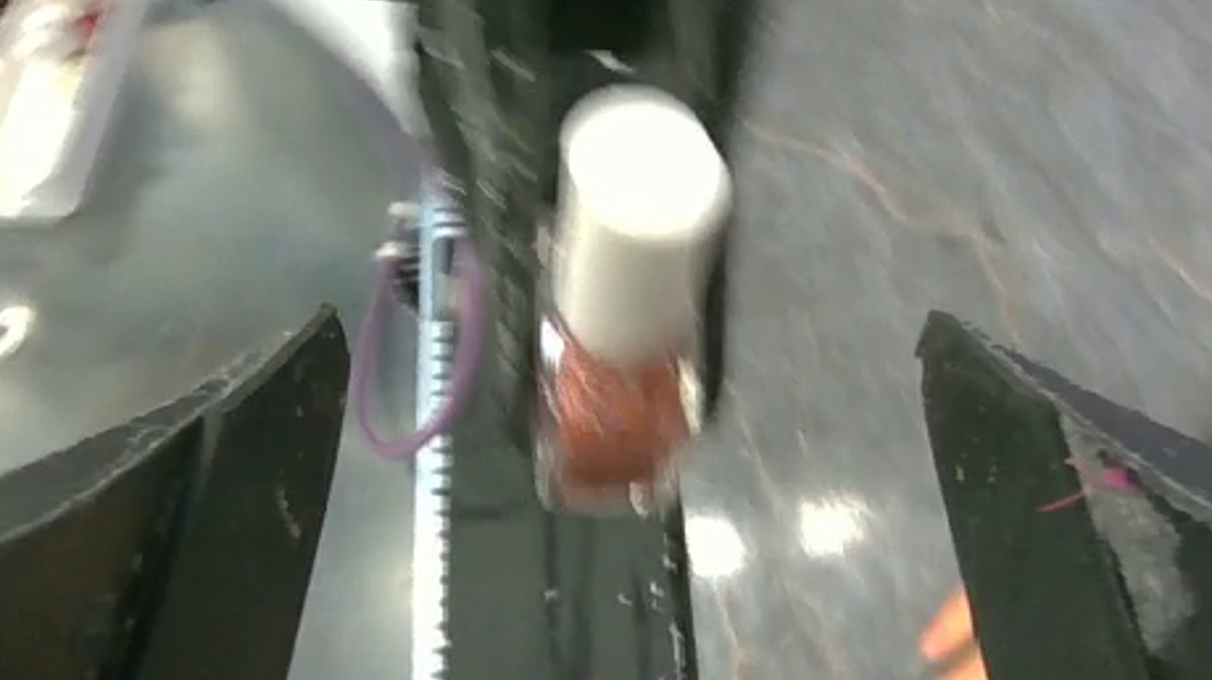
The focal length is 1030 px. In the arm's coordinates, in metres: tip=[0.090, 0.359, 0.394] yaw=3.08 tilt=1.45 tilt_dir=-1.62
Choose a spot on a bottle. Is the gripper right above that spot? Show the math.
Bottle: at (615, 420)
Going straight down, the gripper lands at: (635, 341)
Gap right in the image ~ -0.001 m
Gap up in the image ~ -0.016 m
Image right, in the arm's axes = (cos(yaw), sin(yaw)) = (cos(3.08), sin(3.08)) = (-0.998, 0.062)
Image up, in the arm's axes = (-sin(yaw), cos(yaw)) = (-0.062, -0.998)
Move = gap right * image right + gap up * image up = -0.001 * (-0.998, 0.062) + (-0.016) * (-0.062, -0.998) = (0.002, 0.016) m
New position = tip + move = (0.090, 0.359) + (0.002, 0.016) = (0.092, 0.375) m
Length of the move = sqrt(0.002**2 + 0.016**2) = 0.016 m
Lined up (within 0.02 m)? 0.016 < 0.02, so yes
